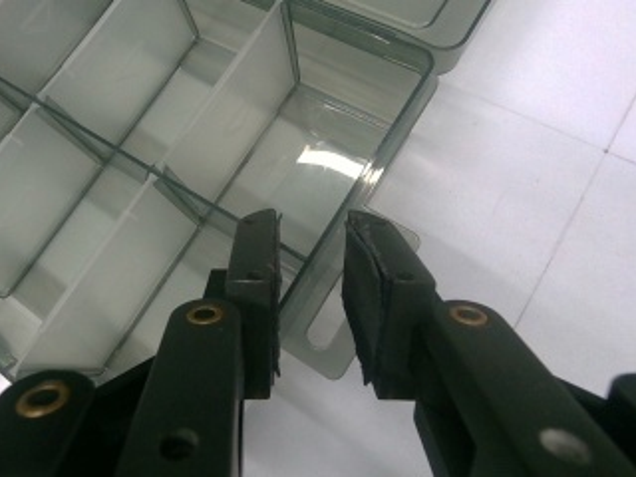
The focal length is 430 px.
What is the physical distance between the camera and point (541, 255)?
142 mm

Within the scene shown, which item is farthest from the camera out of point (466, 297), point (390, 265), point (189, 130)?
point (466, 297)

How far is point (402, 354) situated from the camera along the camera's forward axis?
0.078 m

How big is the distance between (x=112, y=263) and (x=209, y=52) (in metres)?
0.101

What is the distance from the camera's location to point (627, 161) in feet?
0.489

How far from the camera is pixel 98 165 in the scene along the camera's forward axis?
157 millimetres

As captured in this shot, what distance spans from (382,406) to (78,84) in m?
0.139

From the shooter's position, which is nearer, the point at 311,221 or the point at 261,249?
the point at 261,249

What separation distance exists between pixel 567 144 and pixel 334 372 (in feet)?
0.372

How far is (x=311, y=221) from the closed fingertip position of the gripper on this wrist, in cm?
3.8

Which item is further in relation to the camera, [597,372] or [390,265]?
[597,372]

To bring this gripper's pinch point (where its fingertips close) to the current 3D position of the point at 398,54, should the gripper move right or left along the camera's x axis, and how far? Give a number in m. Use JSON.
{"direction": "right", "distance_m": 0.023}

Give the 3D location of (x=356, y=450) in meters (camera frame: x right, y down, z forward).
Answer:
(0.011, 0.063, 0.130)

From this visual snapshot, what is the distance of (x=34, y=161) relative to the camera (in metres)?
0.130

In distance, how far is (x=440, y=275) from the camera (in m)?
0.142

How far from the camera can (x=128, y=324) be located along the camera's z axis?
0.461ft

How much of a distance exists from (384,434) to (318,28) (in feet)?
0.398

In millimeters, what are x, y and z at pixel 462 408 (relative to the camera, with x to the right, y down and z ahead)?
(19, 22, 59)

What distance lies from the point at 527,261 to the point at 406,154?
5.2 centimetres

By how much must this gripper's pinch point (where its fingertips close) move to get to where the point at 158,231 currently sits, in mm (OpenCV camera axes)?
(-46, -9, 14)

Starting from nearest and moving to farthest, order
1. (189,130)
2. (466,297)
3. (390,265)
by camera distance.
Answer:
(390,265), (189,130), (466,297)

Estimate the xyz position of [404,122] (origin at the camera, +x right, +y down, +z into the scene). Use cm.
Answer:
(2.3, -3.1, 11.7)

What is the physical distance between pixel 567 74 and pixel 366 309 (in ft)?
0.426

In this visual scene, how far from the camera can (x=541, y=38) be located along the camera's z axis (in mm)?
163

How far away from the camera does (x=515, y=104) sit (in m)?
0.157

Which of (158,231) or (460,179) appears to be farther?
(460,179)

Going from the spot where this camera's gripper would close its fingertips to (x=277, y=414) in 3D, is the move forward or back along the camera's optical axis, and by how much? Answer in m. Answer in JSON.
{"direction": "forward", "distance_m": 0.021}
